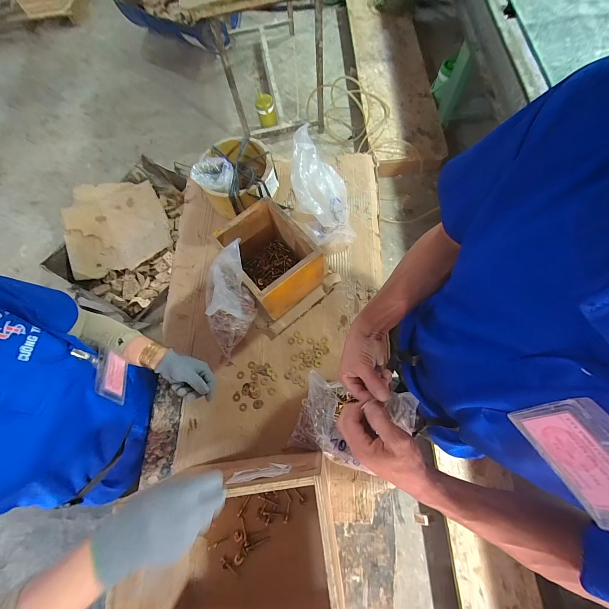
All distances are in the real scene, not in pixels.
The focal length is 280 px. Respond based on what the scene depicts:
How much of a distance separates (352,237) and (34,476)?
2.578 feet

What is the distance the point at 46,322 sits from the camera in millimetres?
463

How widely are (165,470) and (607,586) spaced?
73.4cm

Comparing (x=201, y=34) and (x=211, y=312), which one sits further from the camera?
(x=201, y=34)

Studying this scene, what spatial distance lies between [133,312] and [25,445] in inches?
47.11

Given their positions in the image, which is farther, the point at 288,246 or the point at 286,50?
the point at 286,50

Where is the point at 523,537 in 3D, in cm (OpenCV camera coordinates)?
(25.4, 27.0, 32.2)

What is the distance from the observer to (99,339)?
58.3 centimetres

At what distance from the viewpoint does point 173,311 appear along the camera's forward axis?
767 mm

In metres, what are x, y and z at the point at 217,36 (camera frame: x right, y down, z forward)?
(-0.393, -1.215, 1.257)

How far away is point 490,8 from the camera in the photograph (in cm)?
127.2

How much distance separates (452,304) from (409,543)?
1.343 meters

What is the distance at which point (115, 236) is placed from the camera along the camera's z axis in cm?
150.3

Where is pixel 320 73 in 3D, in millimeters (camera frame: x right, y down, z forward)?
(92, -1301, 1563)

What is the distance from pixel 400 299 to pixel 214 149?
0.700 m

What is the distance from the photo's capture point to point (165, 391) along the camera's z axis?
0.704 m

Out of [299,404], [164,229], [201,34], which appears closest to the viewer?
[299,404]

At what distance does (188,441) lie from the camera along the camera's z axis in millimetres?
661

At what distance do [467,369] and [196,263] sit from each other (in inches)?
28.57

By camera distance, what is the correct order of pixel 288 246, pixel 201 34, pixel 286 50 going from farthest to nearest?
pixel 286 50 > pixel 201 34 > pixel 288 246

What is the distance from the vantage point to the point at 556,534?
32.2 centimetres

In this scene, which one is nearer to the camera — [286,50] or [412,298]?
[412,298]

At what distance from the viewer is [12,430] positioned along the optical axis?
15.15 inches
